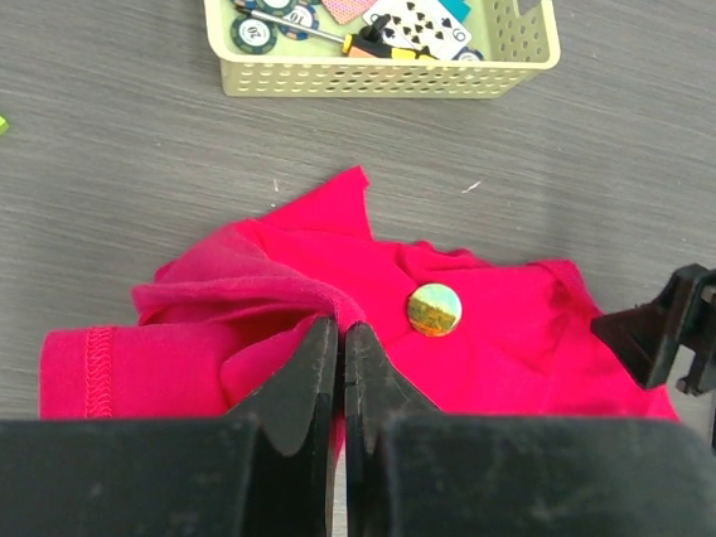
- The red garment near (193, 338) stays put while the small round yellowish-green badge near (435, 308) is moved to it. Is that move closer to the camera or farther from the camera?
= closer
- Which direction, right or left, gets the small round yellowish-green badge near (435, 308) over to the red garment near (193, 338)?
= left
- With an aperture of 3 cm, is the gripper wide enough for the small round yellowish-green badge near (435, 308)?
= nope
